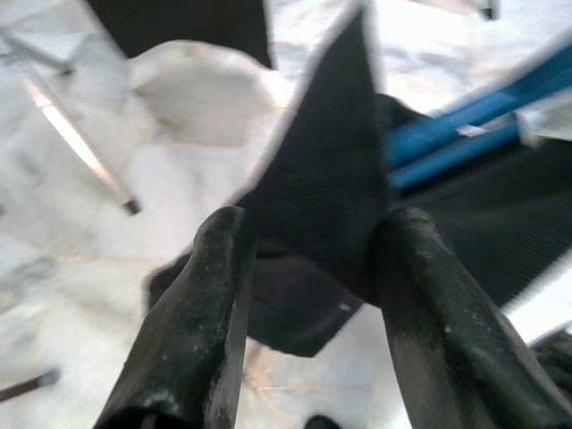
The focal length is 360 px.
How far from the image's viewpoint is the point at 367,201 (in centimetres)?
9.1

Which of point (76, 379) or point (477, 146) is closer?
point (477, 146)

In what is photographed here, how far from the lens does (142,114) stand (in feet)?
3.025

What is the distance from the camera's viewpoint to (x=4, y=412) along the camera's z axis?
2.268ft

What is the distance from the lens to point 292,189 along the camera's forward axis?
3.84 inches

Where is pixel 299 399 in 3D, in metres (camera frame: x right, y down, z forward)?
(0.024, 0.358, 0.687)

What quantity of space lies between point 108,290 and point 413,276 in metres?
0.839

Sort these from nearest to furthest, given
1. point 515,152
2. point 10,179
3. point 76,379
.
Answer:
point 515,152 < point 76,379 < point 10,179

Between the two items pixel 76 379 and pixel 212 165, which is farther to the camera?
pixel 212 165

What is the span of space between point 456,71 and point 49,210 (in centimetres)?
112.0

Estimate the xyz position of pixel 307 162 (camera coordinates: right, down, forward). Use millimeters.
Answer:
(5, -14, 98)

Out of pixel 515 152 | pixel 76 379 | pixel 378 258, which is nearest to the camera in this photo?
pixel 378 258

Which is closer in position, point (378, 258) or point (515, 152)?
point (378, 258)

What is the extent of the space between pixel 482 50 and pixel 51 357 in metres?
1.336

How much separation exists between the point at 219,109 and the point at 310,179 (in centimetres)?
89.4

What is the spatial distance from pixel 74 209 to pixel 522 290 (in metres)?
0.938

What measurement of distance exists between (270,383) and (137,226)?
457mm

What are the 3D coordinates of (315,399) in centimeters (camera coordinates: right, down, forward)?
(5.5, 35.9, 68.5)

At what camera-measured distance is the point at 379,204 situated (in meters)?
0.091

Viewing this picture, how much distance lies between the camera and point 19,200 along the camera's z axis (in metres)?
0.847

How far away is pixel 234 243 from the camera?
0.251ft

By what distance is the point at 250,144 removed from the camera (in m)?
0.884

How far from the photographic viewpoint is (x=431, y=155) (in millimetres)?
114
